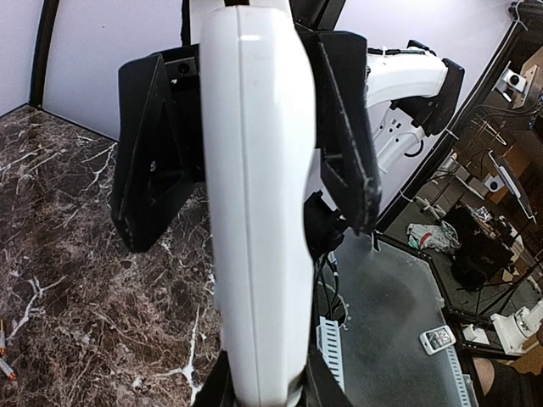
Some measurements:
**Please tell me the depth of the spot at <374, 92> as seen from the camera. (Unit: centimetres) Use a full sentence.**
The camera is separated from the spot at <374, 92> by 29.4 cm.

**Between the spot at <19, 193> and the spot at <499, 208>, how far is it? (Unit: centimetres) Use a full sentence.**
The spot at <499, 208> and the spot at <19, 193> sit about 522.8 cm from each other.

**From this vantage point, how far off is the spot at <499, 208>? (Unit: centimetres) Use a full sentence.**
The camera depth at the spot at <499, 208> is 357.1 cm.

